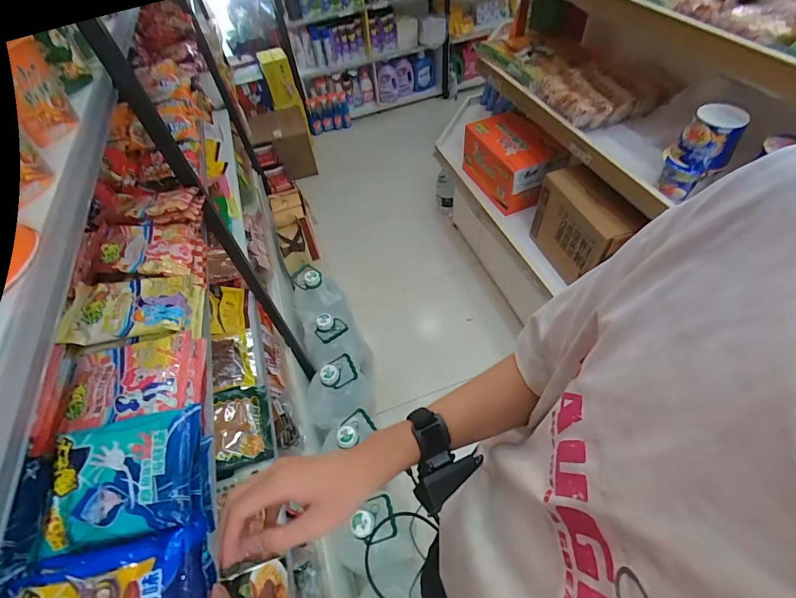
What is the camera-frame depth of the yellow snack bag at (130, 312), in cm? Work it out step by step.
Edges: (61, 318), (203, 306)
Real span across the view: about 22.8 cm
Span in pixels = sqrt((203 - 61)^2 + (318 - 306)^2) = 143 px
Focal length: about 380 px
Depth = focal length * real span / span in pixels = 380 * 22.8 / 143 = 60.6 cm
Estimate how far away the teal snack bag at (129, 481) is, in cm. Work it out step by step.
Edges: (39, 556), (199, 405)
Real span across the view: about 24.8 cm
Span in pixels = sqrt((199 - 39)^2 + (556 - 405)^2) = 220 px
Depth = focal length * real span / span in pixels = 380 * 24.8 / 220 = 42.8 cm
